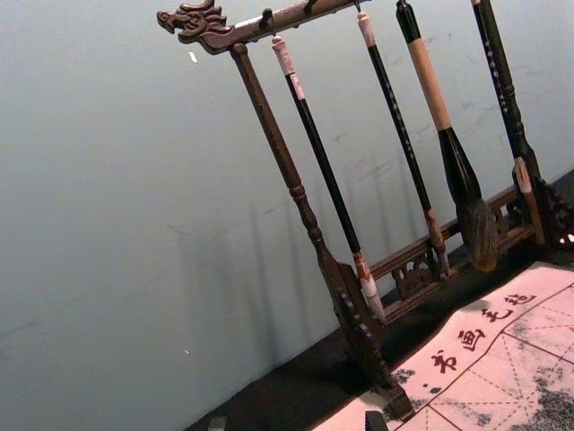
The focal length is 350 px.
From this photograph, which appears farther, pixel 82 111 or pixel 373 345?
pixel 82 111

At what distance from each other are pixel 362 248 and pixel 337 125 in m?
0.132

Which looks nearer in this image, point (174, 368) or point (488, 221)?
point (488, 221)

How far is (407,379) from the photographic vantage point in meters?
0.253

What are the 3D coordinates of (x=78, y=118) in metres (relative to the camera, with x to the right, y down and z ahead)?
(-0.173, -0.075, 0.289)

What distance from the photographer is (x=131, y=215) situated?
1.005 ft

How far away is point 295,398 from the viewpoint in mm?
284

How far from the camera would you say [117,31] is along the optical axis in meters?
0.293

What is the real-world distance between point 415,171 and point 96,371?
32.1 cm

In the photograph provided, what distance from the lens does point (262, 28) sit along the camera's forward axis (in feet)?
0.709

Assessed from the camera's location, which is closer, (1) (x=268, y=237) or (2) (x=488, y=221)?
(2) (x=488, y=221)

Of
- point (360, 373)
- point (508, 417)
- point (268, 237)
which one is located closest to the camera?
point (508, 417)

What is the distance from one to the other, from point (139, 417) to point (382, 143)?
358 millimetres

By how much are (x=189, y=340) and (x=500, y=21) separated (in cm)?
51.6

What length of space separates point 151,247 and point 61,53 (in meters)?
0.174

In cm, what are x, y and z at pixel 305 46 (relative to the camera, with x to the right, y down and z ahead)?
(1.7, -16.1, 34.6)

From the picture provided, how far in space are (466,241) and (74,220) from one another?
313 mm

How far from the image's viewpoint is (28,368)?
291 mm

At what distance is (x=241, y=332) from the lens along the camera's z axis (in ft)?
1.119

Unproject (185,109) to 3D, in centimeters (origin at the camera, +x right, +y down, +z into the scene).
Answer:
(-9.2, -9.0, 31.4)

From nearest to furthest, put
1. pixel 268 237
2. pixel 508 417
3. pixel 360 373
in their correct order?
1. pixel 508 417
2. pixel 360 373
3. pixel 268 237

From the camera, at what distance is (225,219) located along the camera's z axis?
0.331 metres

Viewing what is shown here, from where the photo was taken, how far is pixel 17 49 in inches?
10.78
